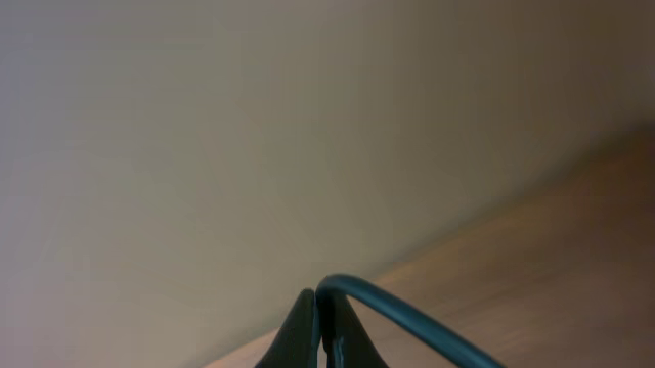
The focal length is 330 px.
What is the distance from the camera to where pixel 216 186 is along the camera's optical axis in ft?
1.441

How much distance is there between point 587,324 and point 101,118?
58.6 centimetres

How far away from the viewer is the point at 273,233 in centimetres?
49.5

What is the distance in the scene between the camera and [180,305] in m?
0.549

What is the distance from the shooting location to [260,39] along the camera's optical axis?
1.160ft

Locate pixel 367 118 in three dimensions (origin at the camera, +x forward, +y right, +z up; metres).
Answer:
(0.415, 0.055, 0.081)

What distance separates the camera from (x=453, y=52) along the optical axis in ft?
1.250

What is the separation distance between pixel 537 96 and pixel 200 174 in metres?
0.447

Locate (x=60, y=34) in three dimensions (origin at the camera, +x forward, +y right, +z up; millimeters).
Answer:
(330, -264, 150)

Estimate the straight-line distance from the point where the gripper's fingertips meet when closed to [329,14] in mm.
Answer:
330

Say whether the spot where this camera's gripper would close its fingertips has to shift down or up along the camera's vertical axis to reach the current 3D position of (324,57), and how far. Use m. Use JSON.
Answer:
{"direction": "up", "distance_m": 0.175}

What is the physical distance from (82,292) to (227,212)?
27.3 centimetres

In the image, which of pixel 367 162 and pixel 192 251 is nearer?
pixel 367 162

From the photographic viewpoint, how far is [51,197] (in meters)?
0.420

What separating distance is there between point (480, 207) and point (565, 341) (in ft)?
0.698

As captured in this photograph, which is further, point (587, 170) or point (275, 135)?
point (587, 170)

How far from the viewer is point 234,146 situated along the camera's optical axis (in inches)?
16.33

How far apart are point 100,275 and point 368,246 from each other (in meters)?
0.410

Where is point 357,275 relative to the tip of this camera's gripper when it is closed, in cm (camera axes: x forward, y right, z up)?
(47.1, 5.7, -12.2)

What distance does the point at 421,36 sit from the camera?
0.368m

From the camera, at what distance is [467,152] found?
0.460m

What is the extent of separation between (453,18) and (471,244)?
31.4 cm

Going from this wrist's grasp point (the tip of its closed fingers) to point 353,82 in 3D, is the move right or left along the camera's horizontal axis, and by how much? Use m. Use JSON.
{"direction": "right", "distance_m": 0.035}

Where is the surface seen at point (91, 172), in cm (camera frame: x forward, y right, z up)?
(41.0, -29.0, 1.4)

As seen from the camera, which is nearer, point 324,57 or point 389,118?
point 324,57
